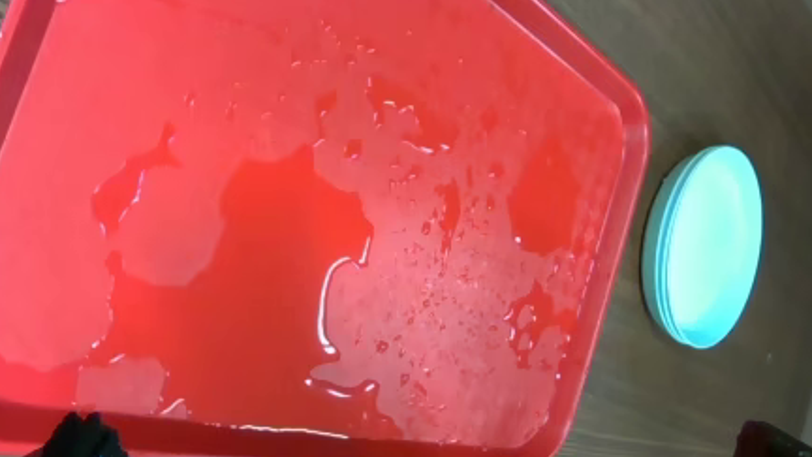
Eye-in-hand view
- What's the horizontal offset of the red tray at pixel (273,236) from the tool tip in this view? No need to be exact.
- Centering the tool tip on the red tray at pixel (273,236) calls for a sideways translation of 3 inches left.
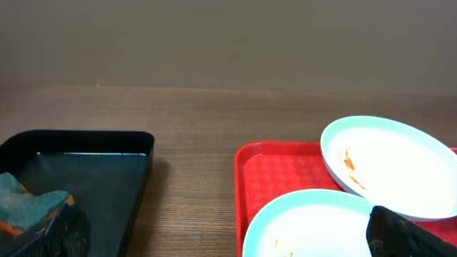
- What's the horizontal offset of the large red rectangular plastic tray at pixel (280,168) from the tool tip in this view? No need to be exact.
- Centering the tool tip on the large red rectangular plastic tray at pixel (280,168) calls for a sideways translation of 3 inches right.
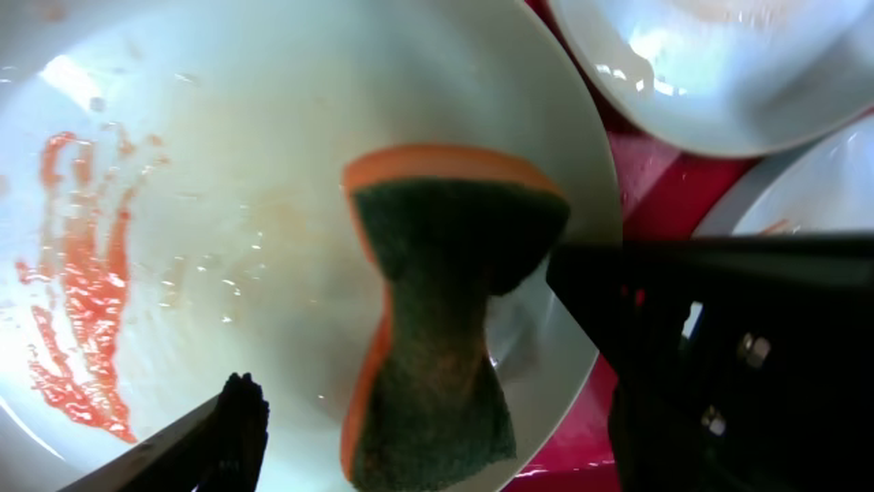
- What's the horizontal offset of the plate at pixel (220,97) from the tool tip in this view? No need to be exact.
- Centering the tool tip on the plate at pixel (220,97) calls for a sideways translation of 2 inches left.
